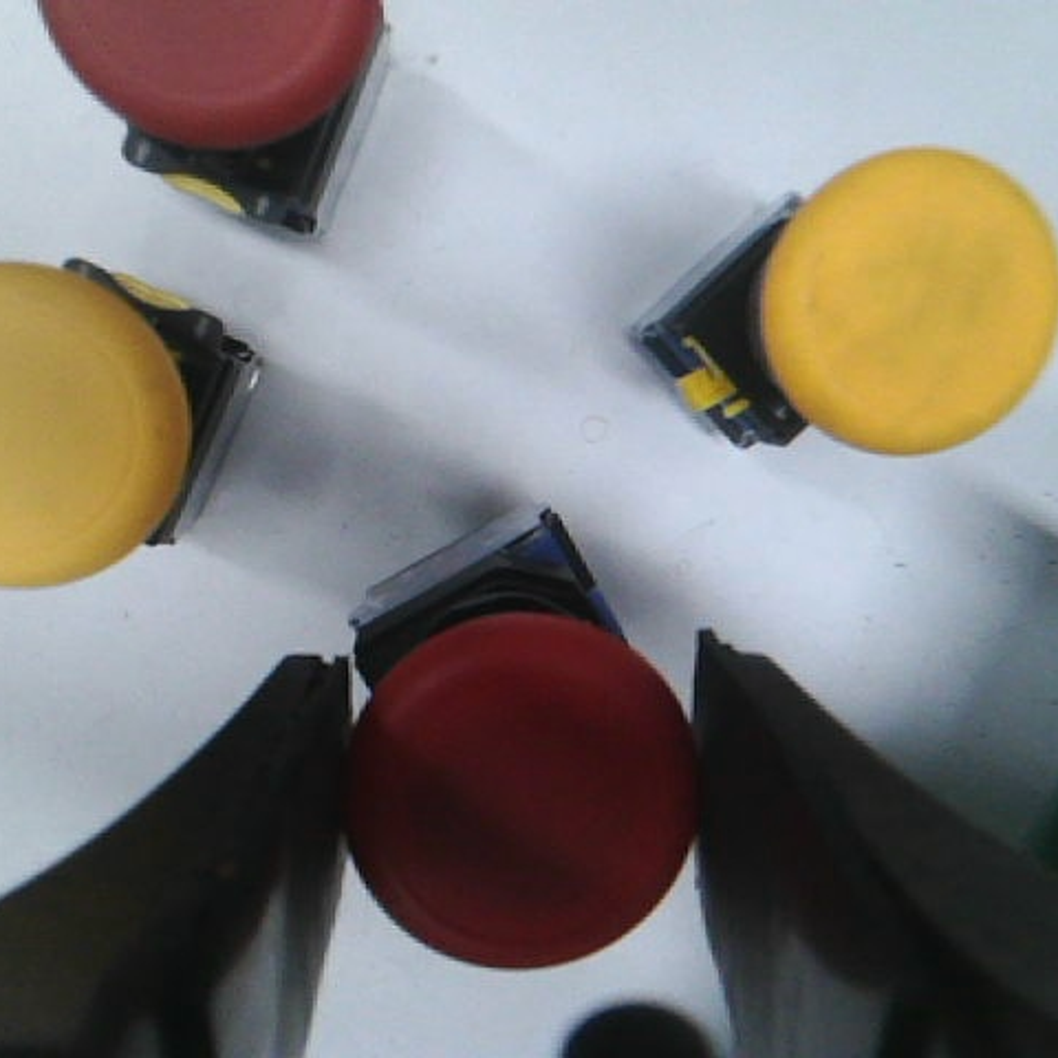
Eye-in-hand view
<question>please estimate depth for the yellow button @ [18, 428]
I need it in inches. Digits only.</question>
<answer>5.0</answer>
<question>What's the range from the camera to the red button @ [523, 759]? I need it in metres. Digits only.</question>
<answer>0.114</answer>
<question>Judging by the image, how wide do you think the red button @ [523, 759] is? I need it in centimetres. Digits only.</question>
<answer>3.7</answer>
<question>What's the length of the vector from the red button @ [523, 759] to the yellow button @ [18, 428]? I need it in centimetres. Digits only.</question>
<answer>6.9</answer>
